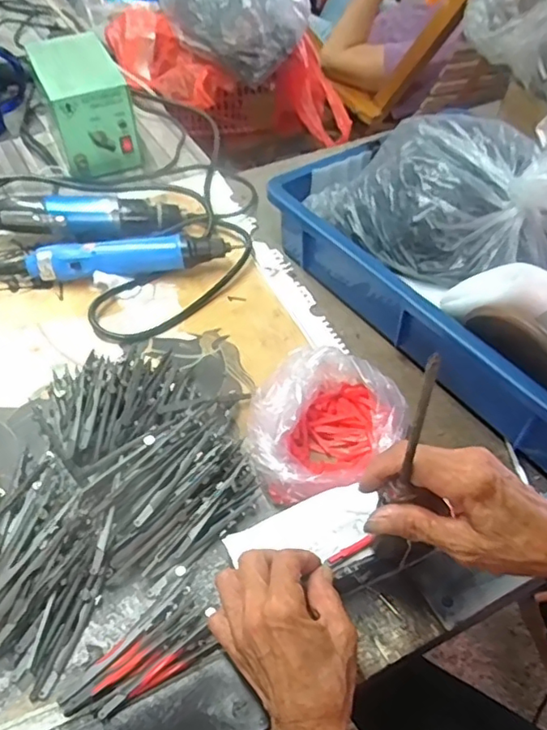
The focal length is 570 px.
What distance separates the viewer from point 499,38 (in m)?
0.755

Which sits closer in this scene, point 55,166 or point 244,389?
point 244,389

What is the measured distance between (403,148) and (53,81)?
42.6 centimetres

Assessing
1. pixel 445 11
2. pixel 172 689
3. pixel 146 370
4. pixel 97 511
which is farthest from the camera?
pixel 445 11

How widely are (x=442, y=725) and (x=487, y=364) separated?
1.064ft

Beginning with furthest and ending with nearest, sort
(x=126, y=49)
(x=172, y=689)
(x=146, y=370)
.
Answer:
(x=126, y=49) → (x=146, y=370) → (x=172, y=689)

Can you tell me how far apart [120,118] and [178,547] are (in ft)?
1.778

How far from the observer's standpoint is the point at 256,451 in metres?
0.455

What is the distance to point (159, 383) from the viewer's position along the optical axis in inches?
20.43

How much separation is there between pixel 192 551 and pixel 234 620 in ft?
0.337

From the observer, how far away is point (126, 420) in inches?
18.90

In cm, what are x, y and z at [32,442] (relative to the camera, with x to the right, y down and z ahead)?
(-21.0, 7.1, 49.2)

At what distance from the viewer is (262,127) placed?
107.7 cm

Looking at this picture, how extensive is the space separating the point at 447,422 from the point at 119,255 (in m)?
0.378

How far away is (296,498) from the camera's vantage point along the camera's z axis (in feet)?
1.444

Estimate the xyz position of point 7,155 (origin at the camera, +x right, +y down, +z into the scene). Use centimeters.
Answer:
(-35.3, -26.5, 81.7)

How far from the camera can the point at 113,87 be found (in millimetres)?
713

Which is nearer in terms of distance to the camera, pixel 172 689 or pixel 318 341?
pixel 172 689

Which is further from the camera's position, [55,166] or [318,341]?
[55,166]

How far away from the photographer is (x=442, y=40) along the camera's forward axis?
108.9 centimetres

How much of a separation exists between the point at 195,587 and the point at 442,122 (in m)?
0.484

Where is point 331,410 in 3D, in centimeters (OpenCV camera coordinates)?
(5.1, 4.4, 50.9)

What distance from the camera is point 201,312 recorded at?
613 millimetres
